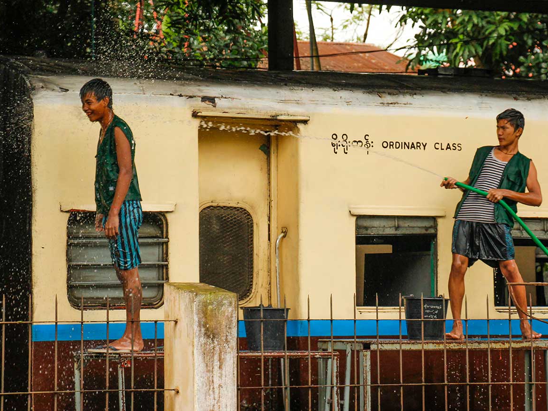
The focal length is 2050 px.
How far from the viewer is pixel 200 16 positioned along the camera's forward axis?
3069 cm

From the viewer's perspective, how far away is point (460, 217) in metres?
17.2

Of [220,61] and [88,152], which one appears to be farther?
[220,61]

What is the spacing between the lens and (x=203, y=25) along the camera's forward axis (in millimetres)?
31348

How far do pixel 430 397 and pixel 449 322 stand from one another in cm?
73

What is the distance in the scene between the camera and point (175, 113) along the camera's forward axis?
16.5 metres

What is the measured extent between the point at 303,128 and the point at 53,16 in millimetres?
11610

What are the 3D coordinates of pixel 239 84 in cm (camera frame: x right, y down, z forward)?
(-29, -101, 1708)

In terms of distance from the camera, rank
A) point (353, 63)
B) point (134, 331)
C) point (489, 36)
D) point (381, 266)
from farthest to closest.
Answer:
point (353, 63)
point (489, 36)
point (381, 266)
point (134, 331)

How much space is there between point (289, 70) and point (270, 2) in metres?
1.03

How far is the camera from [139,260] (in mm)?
15309

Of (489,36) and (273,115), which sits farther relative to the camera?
(489,36)

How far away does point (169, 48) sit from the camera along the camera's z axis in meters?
31.6

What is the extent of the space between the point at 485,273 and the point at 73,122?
427 cm

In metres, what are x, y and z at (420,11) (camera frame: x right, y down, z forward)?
(2.33, -3.09, 32.65)

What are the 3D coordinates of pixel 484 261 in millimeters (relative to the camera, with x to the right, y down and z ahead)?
(1768, 472, 17181)

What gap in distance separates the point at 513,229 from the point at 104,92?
182 inches

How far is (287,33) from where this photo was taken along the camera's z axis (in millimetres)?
19843

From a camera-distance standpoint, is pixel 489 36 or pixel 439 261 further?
pixel 489 36

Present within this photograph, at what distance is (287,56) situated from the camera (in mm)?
19734

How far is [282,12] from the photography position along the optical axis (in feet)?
65.2

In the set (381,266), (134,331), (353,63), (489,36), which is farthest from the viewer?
(353,63)

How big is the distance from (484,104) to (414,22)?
1493 cm
